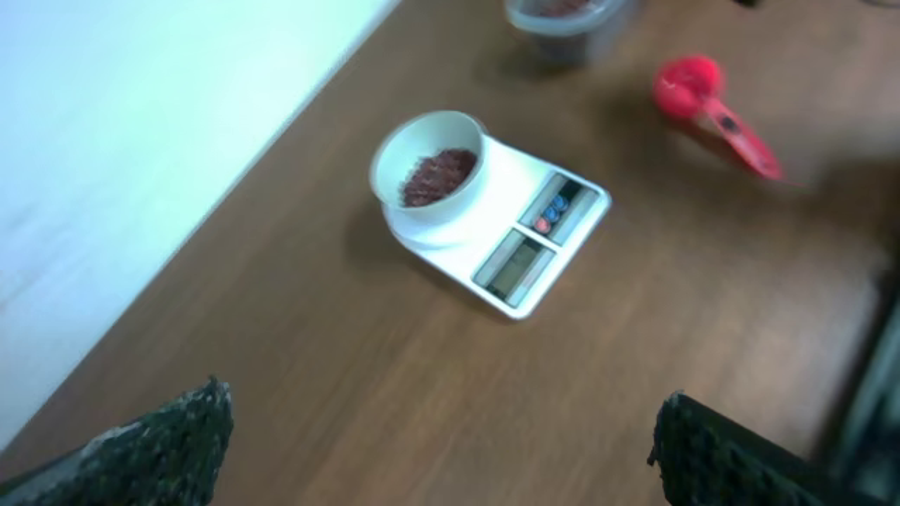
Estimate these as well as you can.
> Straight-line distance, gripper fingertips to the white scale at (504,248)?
0.354 m
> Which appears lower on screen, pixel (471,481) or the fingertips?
pixel (471,481)
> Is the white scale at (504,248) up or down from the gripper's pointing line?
down
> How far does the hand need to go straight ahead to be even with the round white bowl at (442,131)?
0.423 m
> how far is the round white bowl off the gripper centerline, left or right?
0.009 m to the left
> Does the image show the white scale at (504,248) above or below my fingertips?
above
